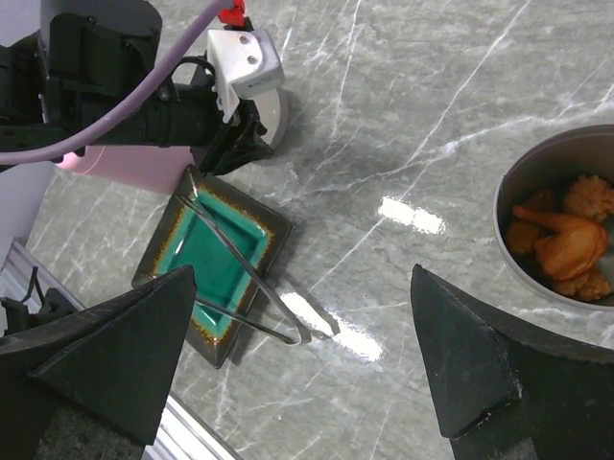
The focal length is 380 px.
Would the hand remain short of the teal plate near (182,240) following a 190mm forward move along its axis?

yes

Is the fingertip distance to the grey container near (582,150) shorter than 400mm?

yes

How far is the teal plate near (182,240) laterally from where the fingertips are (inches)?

My estimate is 7.4in left.

